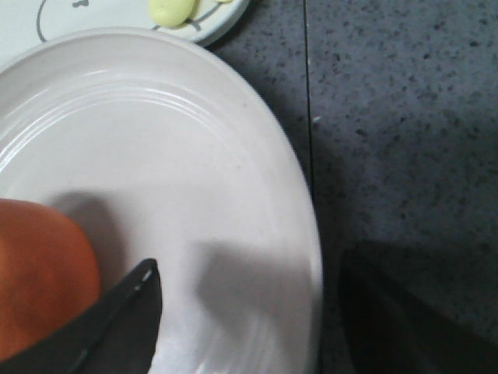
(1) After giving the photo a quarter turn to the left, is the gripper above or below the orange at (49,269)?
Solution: Above
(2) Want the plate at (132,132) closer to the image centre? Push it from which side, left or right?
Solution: Left
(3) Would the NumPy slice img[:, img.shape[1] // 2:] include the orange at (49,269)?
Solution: No
